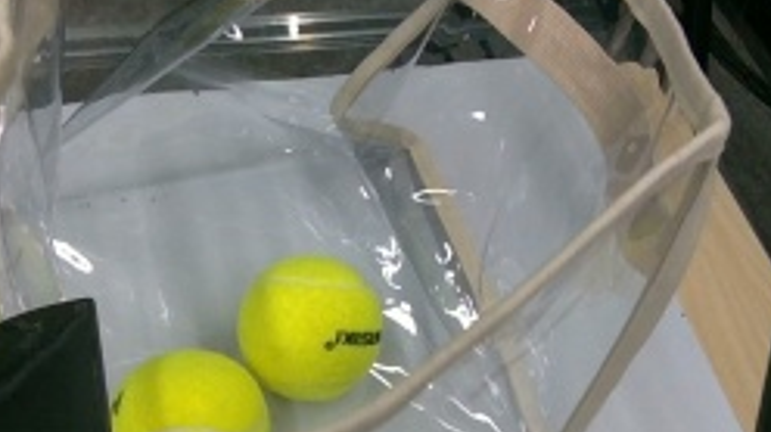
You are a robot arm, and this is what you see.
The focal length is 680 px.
Prompt: I'm curious, is the tennis ball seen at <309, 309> wider than 10 cm? True or false?
Response: false

Prompt: In image coordinates, is the tennis ball located right or left of the bag seen at <483, 163>?
Response: left

Prompt: In the picture, does the path from the tennis ball to the bag seen at <483, 163> go down or up?
Response: up

